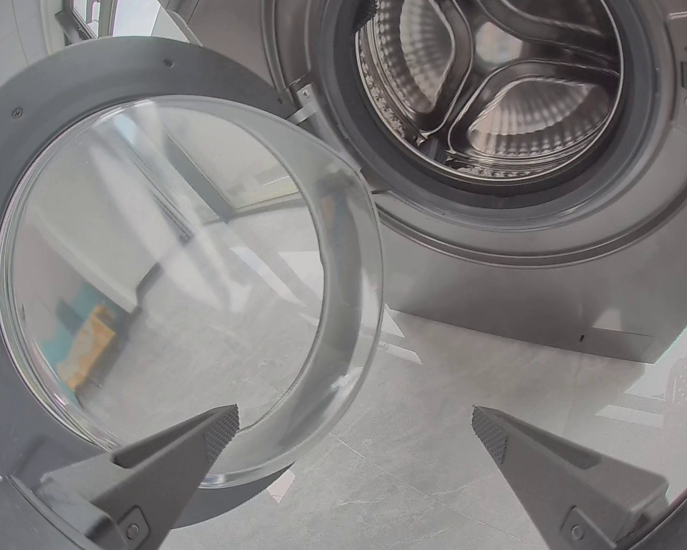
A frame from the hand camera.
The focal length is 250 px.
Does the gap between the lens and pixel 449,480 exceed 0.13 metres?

Yes

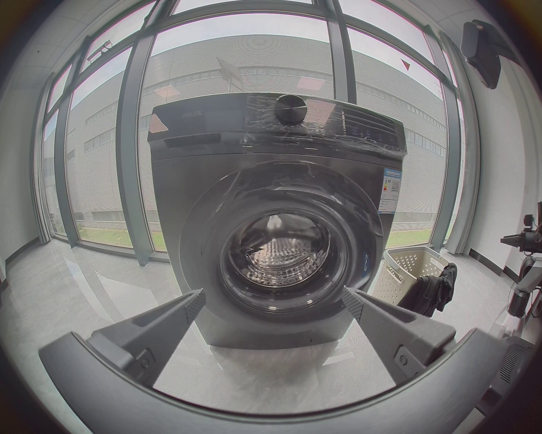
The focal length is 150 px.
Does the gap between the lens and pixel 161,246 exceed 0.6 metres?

Yes

